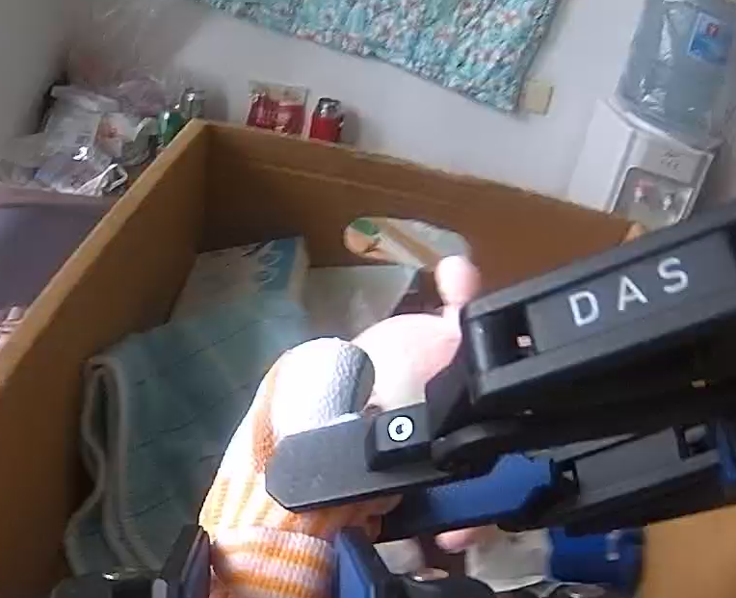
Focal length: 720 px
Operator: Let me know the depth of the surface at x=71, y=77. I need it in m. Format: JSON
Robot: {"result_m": 1.711}
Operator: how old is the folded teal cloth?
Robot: Can't tell its age from the photo.
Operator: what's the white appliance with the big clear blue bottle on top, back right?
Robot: a water dispenser
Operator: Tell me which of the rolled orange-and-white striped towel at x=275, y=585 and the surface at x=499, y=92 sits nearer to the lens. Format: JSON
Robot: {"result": "rolled orange-and-white striped towel at x=275, y=585"}
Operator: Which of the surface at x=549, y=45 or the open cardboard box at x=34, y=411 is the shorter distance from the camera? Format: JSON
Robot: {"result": "open cardboard box at x=34, y=411"}
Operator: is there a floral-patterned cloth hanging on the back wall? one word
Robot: Yes
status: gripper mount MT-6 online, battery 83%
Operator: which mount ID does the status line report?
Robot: The status line reports mount MT-6.
